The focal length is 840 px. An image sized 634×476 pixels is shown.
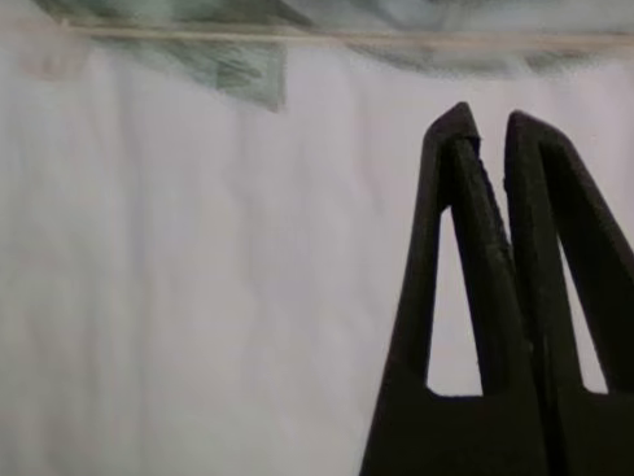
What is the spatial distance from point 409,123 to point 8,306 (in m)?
0.257

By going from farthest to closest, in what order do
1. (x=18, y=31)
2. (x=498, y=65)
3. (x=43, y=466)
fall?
1. (x=43, y=466)
2. (x=18, y=31)
3. (x=498, y=65)

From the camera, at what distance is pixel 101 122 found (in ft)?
1.454

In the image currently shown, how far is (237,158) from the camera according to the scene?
0.428 m

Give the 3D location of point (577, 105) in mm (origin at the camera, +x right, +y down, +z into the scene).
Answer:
(119, -60, 367)

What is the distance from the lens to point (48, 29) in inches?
17.03

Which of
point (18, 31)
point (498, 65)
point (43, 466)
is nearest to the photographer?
point (498, 65)

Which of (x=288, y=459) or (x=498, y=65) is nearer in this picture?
(x=498, y=65)

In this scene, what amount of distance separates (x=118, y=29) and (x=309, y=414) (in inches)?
8.81

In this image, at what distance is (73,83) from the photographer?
0.440 m

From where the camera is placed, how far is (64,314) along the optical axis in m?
0.492

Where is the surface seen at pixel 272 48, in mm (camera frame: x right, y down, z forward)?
(-20, -91, 399)

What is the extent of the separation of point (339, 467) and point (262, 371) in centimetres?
6.9

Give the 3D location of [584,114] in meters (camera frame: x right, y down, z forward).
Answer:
(0.122, -0.056, 0.367)

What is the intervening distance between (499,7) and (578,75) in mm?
48

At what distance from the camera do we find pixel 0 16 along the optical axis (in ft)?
1.440

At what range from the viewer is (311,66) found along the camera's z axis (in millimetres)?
398

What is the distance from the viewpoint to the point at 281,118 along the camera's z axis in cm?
41.2

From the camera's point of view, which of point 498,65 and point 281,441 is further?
point 281,441

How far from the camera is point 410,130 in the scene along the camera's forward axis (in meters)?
0.395

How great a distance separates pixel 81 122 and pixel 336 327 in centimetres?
16.9

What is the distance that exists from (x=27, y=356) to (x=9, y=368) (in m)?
0.016

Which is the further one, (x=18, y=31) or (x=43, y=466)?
(x=43, y=466)
